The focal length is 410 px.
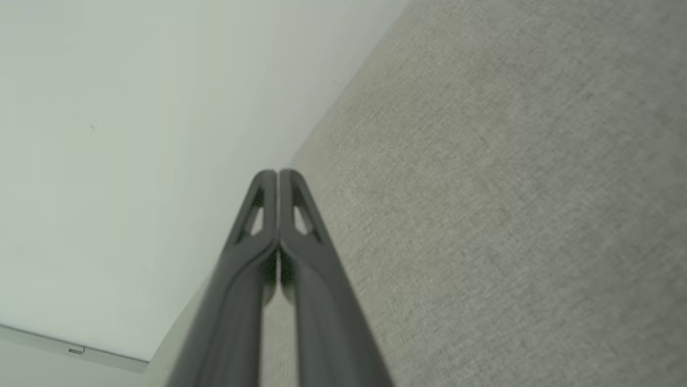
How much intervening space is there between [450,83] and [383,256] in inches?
4.65

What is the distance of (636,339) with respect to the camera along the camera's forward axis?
0.15 meters

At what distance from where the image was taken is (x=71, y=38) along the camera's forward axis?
0.52 metres

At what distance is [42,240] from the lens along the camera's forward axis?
28.68 inches

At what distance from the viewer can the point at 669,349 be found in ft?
0.47

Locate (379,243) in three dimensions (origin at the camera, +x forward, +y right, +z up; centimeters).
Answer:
(26.5, 2.1, -3.0)

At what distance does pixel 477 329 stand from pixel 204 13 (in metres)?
0.52

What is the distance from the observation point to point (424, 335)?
0.21m

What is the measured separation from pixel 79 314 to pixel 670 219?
3.438 feet

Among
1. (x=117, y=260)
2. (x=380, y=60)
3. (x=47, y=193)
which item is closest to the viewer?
(x=380, y=60)

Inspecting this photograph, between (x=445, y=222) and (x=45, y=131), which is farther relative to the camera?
(x=45, y=131)

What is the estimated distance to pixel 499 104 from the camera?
0.23 meters

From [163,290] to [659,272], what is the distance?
88.6 centimetres

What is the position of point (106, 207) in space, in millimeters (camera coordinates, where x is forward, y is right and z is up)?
(703, -439, -28)

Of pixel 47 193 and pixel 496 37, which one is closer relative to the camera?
pixel 496 37

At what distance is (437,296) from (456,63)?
0.497ft

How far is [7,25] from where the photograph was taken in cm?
48.9

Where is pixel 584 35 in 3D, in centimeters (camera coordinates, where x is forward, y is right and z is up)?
(20.6, 11.4, 7.5)

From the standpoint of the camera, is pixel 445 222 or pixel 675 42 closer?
pixel 675 42

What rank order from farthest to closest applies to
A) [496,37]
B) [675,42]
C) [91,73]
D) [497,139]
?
1. [91,73]
2. [496,37]
3. [497,139]
4. [675,42]

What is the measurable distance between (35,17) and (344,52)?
17.64 inches

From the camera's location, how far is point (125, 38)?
1.743ft

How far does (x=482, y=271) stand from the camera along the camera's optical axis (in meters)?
0.20
